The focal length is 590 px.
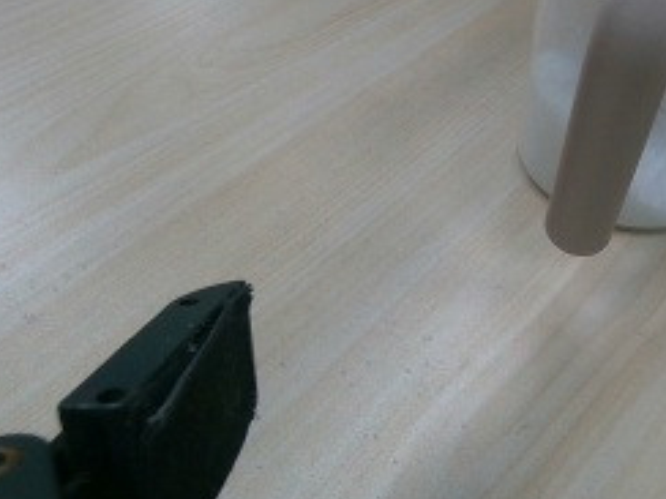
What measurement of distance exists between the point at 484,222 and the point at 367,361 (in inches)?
2.52

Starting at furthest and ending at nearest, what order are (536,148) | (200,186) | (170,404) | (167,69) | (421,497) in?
(167,69) → (200,186) → (536,148) → (421,497) → (170,404)

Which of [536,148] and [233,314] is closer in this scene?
[233,314]

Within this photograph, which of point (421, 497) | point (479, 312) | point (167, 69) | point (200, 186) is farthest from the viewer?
point (167, 69)

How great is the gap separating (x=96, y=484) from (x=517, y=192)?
0.545 feet

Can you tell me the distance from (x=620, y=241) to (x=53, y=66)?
0.244m

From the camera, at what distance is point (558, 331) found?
0.535ft

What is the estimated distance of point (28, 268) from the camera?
20.2 centimetres

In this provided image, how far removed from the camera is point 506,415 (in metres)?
0.149

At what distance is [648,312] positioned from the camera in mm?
163

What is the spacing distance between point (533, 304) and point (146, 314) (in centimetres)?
11.5

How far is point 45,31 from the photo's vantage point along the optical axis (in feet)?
0.978

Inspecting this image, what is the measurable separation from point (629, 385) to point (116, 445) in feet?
0.437

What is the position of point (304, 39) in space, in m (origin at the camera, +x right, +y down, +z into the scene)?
(-0.012, -0.094, 0.275)

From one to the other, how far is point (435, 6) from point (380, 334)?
0.610 feet

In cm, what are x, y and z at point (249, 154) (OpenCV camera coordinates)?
(-2.9, -3.5, 22.7)

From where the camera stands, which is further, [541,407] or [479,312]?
[479,312]

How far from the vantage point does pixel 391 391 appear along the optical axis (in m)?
0.158

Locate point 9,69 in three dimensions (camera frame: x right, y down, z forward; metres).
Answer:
(-0.135, -0.076, 0.278)

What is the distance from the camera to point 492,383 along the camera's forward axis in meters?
0.156

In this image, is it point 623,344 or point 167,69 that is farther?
point 167,69

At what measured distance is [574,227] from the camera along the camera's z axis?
14.4 cm

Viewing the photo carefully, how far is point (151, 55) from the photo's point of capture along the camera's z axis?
0.277 metres
